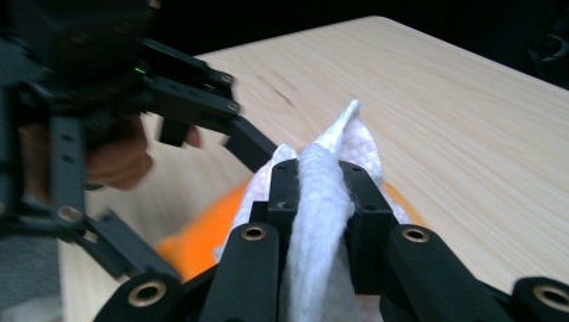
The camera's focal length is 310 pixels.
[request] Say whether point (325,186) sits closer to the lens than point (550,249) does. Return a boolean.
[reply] True
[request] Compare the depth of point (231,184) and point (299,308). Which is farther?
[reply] Point (231,184).
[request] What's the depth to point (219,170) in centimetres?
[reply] Around 30.1 centimeters.
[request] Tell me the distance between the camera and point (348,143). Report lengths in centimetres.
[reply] Around 13.1 centimeters.
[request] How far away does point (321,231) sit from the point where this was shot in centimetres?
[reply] Around 7.1 centimeters.
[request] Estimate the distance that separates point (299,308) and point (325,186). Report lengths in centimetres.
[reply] Around 3.2 centimeters.
